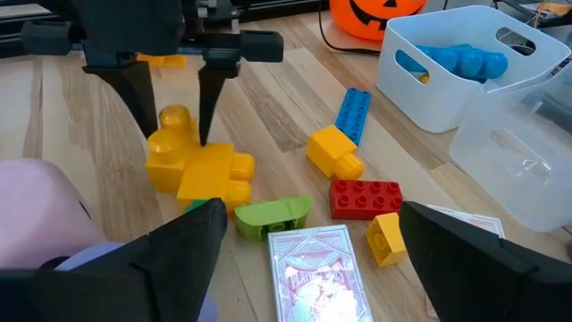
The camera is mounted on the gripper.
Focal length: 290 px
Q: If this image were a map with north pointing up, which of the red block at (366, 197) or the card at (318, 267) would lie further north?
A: The red block.
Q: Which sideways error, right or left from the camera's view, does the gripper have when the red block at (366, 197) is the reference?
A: Left.
